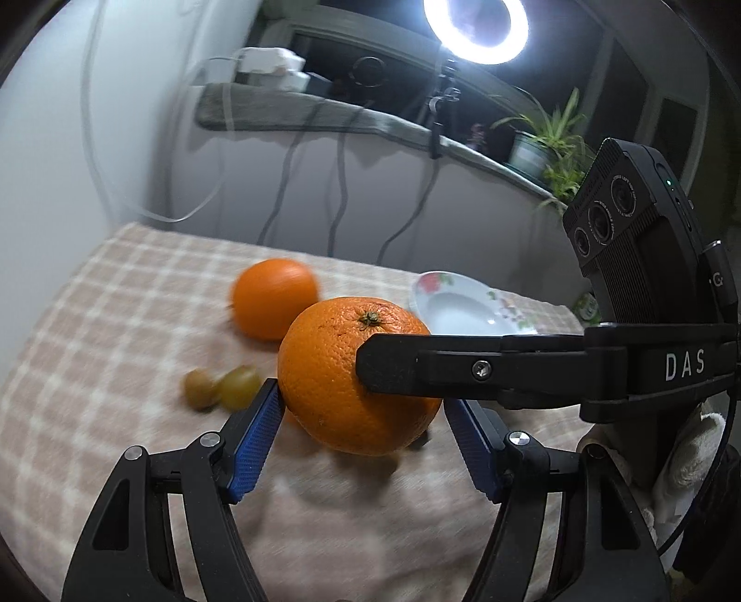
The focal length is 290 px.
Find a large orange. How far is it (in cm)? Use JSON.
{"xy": [342, 375], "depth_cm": 9.3}
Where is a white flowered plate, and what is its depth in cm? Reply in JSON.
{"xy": [463, 301], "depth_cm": 34.6}
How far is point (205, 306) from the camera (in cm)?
22.8
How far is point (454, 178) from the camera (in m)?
0.49
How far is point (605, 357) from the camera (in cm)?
3.9
